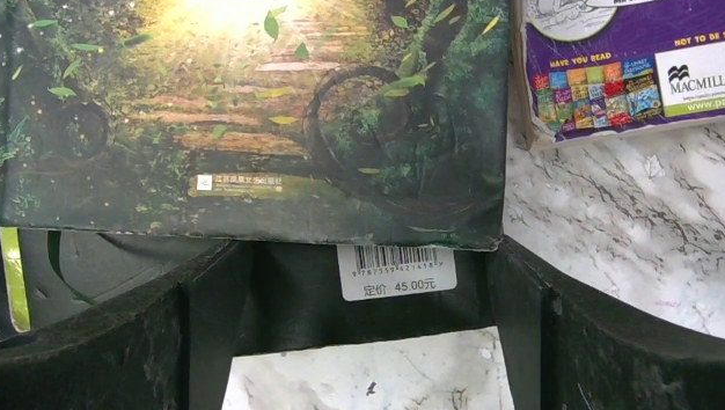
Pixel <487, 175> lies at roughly 0.122 m from the camera.
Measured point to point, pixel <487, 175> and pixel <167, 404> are 0.084 m apart.
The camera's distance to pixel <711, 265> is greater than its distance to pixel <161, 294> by 0.130 m.
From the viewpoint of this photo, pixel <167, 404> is 0.094 m away.
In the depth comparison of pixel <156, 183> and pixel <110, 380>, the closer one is pixel <110, 380>.
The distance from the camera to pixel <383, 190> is 0.124 m.
